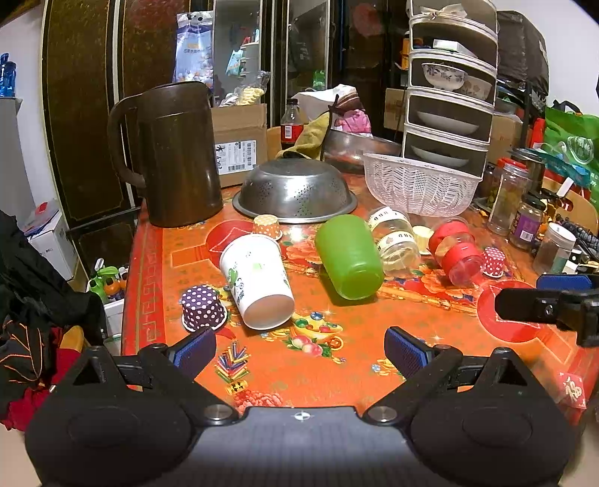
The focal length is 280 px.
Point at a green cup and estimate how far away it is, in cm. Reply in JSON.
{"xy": [350, 257], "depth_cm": 29.7}
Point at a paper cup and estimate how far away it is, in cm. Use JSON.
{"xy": [258, 279], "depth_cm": 25.9}
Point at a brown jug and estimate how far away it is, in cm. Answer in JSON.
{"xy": [175, 157], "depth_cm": 42.5}
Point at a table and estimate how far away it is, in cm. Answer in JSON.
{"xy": [149, 299], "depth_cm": 31.7}
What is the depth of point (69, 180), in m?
0.78
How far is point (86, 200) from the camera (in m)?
0.86
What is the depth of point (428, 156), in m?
0.62
